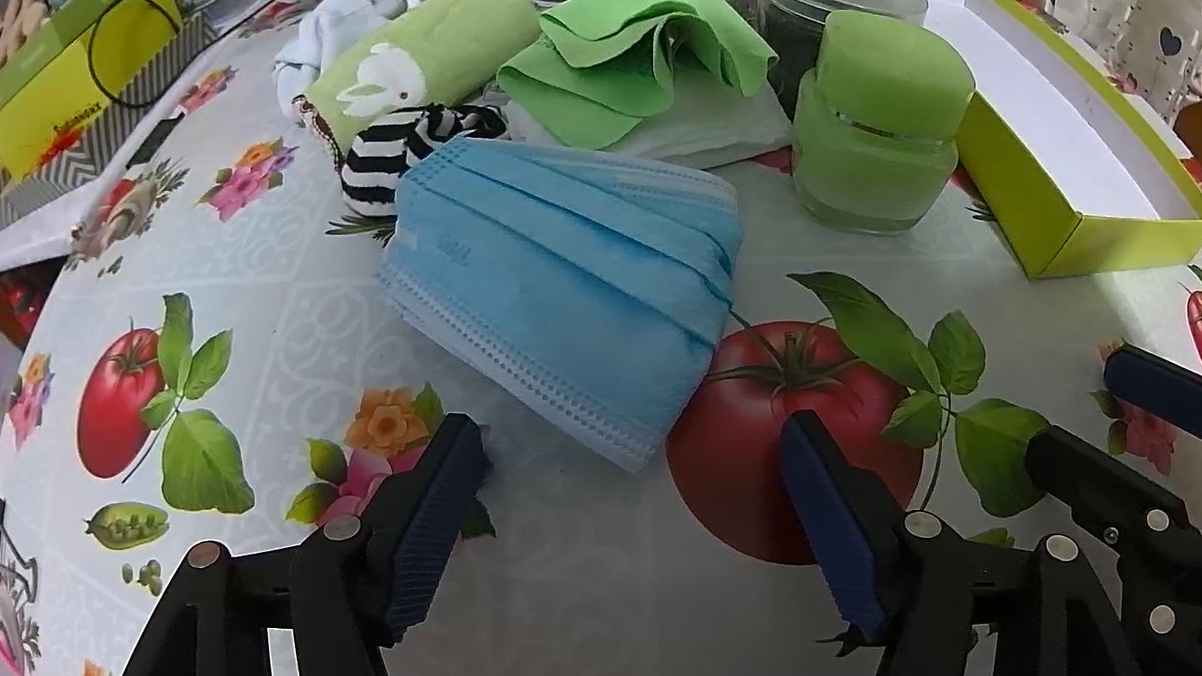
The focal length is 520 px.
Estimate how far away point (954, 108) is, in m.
0.12
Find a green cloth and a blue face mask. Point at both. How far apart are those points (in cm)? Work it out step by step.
Green cloth: pixel (602, 66), depth ≈ 16.1 cm
Blue face mask: pixel (569, 271), depth ≈ 11.2 cm
Offset across the image ≈ 7.0 cm
Depth offset = 16.1 - 11.2 = 4.9 cm
Total distance = sqrt(offset across the image^2 + depth offset^2) = sqrt(7.0^2 + 4.9^2) = 8.5 cm
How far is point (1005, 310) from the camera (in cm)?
14.1
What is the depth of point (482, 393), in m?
0.13
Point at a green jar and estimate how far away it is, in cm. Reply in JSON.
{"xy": [882, 100], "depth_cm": 12.3}
